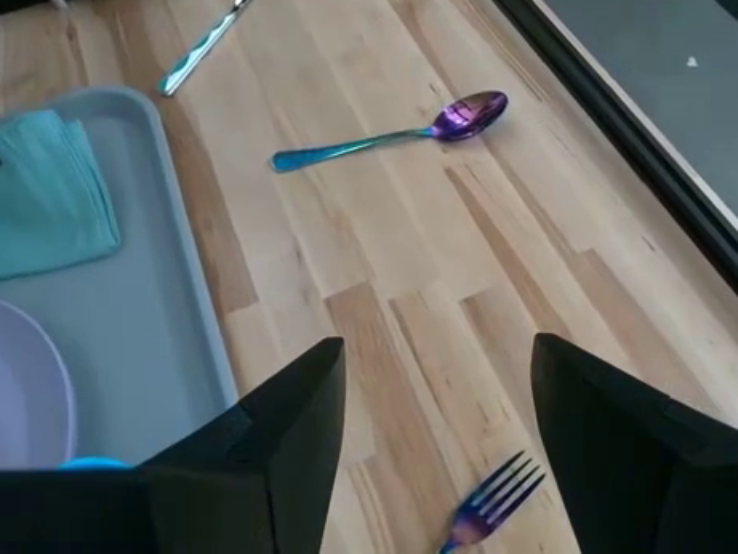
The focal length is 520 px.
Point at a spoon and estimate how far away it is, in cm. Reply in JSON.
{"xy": [465, 119], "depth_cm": 43.5}
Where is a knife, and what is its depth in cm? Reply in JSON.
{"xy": [188, 64], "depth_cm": 50.7}
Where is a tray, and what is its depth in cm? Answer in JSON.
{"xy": [124, 311], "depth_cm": 39.5}
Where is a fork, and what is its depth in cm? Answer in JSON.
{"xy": [493, 500], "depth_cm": 32.4}
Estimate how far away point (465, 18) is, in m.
0.520
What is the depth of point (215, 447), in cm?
6.2
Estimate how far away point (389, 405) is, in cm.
35.5
